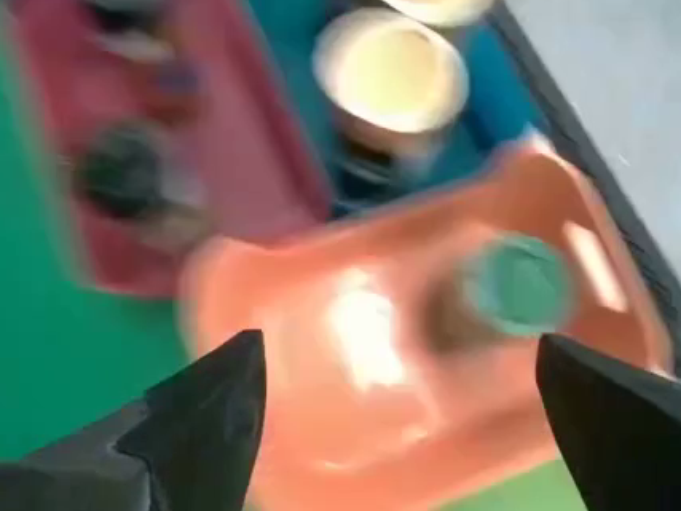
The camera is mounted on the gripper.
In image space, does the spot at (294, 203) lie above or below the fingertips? above
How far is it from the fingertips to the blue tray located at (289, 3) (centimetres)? 32.5 cm
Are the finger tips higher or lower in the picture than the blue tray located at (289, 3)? lower
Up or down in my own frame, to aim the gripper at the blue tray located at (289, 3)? up
